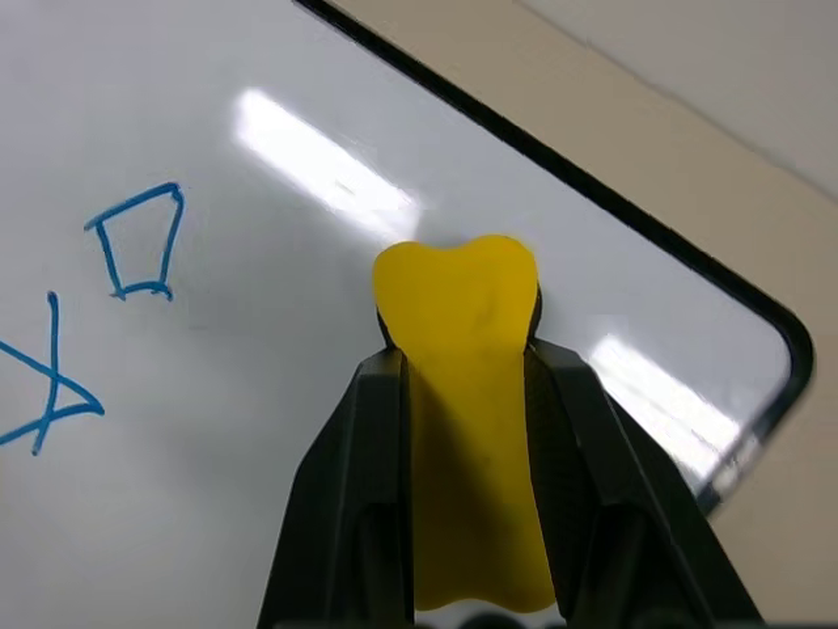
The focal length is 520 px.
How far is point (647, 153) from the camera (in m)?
0.122
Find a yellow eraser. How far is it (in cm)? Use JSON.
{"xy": [461, 395], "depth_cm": 9.3}
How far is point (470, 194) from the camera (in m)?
0.125
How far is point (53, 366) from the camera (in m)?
0.133
